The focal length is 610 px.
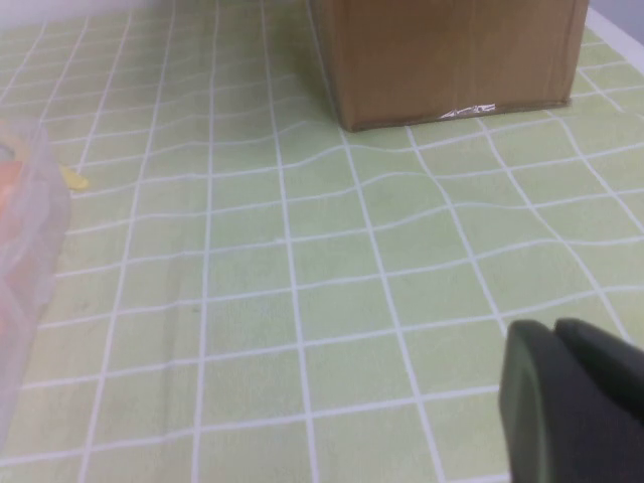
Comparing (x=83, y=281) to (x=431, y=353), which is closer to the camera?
(x=431, y=353)

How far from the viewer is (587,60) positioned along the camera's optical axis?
47.9 centimetres

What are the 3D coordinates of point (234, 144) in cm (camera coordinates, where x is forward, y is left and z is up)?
(43.8, 5.7, 7.5)

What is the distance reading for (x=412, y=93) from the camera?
1.365ft

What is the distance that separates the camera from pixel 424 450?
243 millimetres

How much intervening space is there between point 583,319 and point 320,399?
12.6cm

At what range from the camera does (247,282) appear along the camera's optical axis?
328 mm

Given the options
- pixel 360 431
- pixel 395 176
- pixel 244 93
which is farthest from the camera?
pixel 244 93

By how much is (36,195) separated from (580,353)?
30.0 centimetres

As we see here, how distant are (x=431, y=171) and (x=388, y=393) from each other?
6.64 inches

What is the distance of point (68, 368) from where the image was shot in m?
0.30

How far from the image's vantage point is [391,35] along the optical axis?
0.39 metres

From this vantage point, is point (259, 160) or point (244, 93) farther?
point (244, 93)

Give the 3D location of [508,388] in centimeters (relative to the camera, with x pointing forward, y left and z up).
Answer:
(10.6, -3.4, -2.4)

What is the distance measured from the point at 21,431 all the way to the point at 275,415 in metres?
0.12

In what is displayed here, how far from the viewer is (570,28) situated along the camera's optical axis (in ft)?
1.30

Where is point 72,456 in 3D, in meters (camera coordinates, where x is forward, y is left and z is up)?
(0.262, 0.103, -0.089)

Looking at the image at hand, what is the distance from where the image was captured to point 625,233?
1.055ft

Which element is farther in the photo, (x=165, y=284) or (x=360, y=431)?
(x=165, y=284)

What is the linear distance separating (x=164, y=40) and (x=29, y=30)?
0.612ft

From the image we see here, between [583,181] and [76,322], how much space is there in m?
0.29

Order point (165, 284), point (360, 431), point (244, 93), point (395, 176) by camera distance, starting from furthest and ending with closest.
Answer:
point (244, 93), point (395, 176), point (165, 284), point (360, 431)

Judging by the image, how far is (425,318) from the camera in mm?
293
